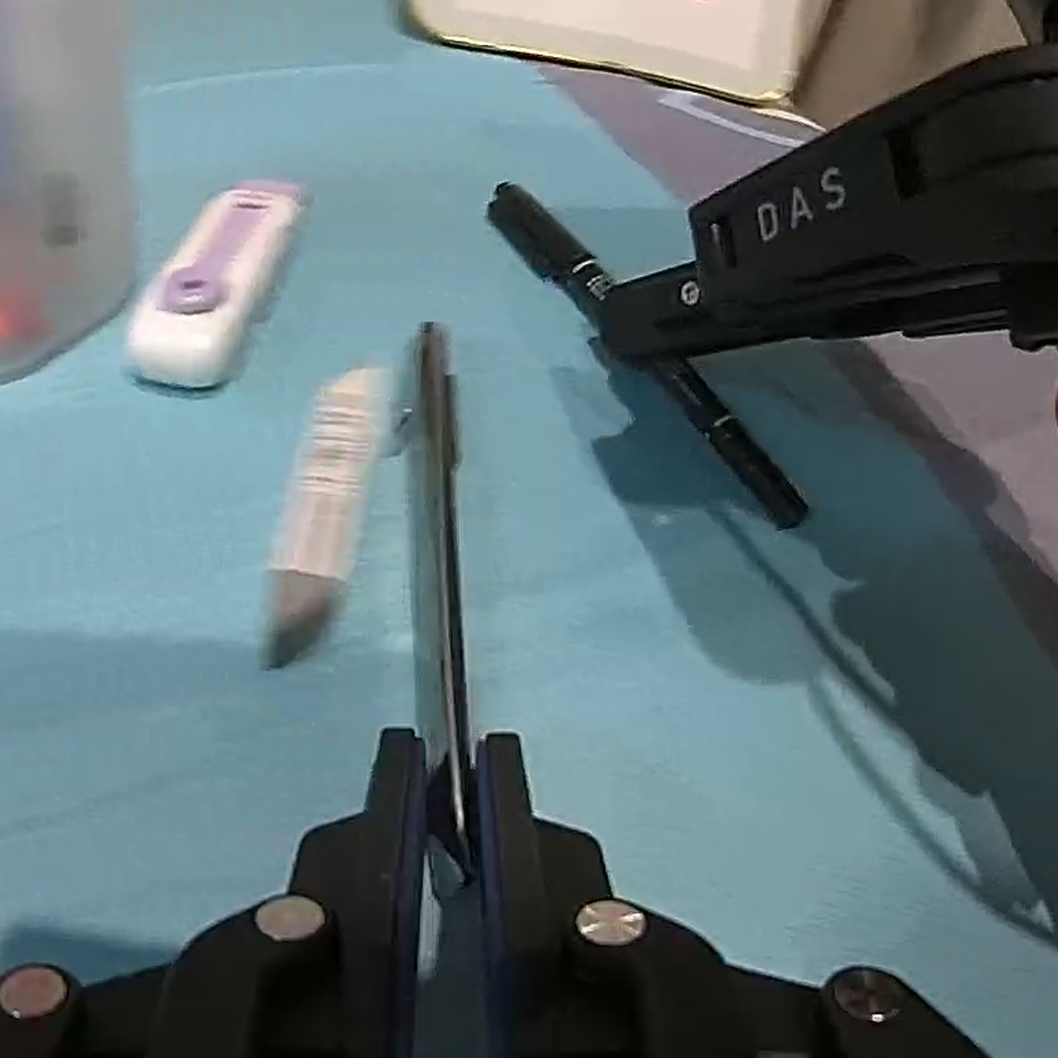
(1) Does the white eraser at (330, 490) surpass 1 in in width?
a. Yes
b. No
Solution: b. No
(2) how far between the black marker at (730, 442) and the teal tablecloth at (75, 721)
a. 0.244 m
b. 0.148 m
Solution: b. 0.148 m
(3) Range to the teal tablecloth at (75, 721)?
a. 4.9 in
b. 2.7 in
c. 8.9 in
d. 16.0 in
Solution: a. 4.9 in
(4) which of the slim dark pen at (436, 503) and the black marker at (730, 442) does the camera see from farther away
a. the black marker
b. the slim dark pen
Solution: a. the black marker
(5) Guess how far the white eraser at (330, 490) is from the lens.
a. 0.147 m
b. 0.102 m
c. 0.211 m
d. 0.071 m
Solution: a. 0.147 m
